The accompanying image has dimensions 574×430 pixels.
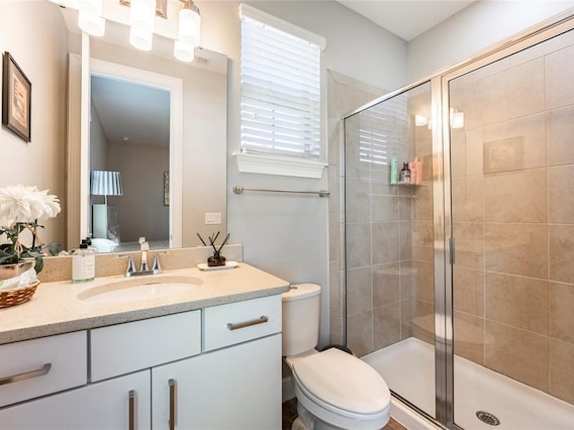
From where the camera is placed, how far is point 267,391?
100 centimetres

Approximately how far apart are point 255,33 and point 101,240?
1392mm

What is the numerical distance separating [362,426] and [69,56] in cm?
191

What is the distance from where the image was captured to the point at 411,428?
4.72 feet

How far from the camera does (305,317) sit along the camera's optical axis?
1505 mm

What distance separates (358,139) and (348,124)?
0.13 m

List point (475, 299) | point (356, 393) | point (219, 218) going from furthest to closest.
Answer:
point (475, 299), point (219, 218), point (356, 393)

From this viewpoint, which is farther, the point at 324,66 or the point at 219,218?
the point at 324,66

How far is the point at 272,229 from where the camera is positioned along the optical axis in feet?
5.44

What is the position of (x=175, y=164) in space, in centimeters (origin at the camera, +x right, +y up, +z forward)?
(-56, 26, 137)

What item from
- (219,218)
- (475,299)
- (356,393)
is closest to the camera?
(356,393)

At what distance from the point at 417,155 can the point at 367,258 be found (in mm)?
848

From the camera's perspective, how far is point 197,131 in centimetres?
142

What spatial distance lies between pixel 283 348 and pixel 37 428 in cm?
98

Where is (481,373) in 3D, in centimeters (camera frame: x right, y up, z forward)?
(126, -103, 173)

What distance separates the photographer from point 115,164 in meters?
1.26

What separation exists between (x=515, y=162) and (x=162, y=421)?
2.18 meters

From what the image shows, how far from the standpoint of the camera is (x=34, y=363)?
0.67 meters

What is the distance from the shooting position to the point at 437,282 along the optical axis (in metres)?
1.52

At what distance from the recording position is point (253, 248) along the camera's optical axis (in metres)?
1.59

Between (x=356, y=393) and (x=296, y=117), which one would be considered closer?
(x=356, y=393)

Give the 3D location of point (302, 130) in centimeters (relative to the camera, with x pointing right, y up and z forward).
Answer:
(10, 55, 176)

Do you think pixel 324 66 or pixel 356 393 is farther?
pixel 324 66
